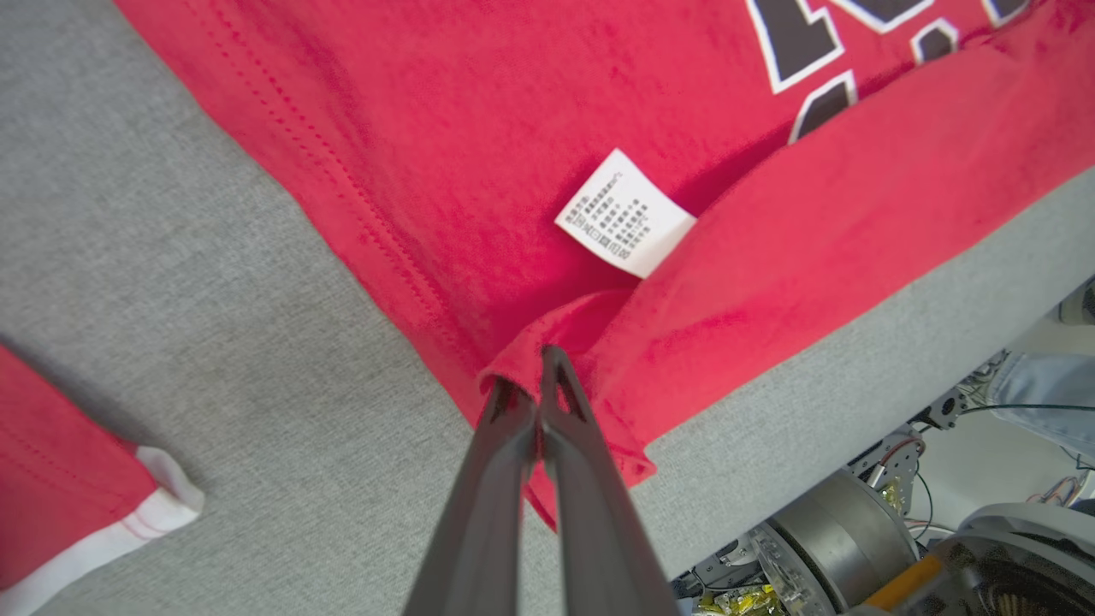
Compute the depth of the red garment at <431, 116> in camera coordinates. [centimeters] I'd estimate 11 centimeters.
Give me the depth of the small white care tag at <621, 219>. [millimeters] Approximately 122 millimeters.
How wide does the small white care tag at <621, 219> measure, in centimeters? It measures about 3 centimeters.
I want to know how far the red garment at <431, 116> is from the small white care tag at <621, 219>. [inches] I get 2 inches.
